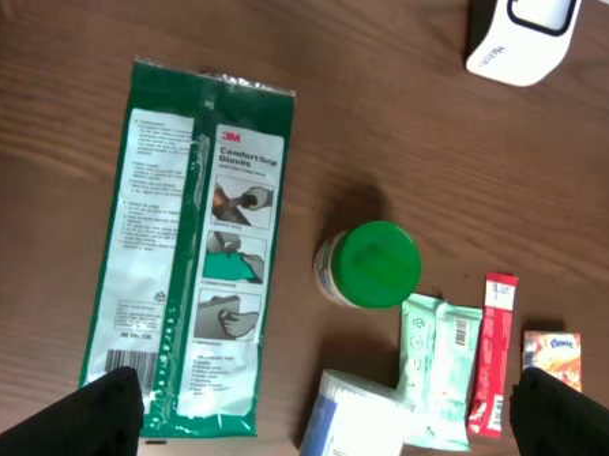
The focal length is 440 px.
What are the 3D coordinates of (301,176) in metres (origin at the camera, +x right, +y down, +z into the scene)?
(-0.002, -0.048, 0.411)

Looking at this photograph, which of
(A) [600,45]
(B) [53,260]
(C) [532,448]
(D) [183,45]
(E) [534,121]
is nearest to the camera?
(C) [532,448]

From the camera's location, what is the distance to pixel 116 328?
0.348 metres

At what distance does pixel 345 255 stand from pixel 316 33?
0.238 metres

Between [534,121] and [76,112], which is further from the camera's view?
[534,121]

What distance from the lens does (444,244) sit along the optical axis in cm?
43.4

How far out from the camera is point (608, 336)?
0.462 meters

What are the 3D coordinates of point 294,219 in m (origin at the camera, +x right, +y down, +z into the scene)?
(-0.008, -0.007, 0.404)

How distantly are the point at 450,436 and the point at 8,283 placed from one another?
1.279 ft

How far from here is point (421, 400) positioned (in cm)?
38.1

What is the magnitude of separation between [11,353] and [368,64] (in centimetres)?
39.9

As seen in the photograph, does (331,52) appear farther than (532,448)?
Yes

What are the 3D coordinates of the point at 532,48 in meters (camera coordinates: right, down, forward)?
(0.223, -0.176, 0.422)

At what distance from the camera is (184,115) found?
1.260 feet

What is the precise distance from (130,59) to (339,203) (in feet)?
0.733

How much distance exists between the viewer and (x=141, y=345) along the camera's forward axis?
348 millimetres

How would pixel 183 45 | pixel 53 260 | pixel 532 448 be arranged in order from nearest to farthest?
pixel 532 448
pixel 53 260
pixel 183 45

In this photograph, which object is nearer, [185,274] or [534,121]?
[185,274]

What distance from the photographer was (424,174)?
43.9 centimetres

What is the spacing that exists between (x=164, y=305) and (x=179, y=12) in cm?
26.2

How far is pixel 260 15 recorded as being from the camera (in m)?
0.424

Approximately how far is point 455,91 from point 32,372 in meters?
0.462

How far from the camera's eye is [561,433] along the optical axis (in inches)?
2.89
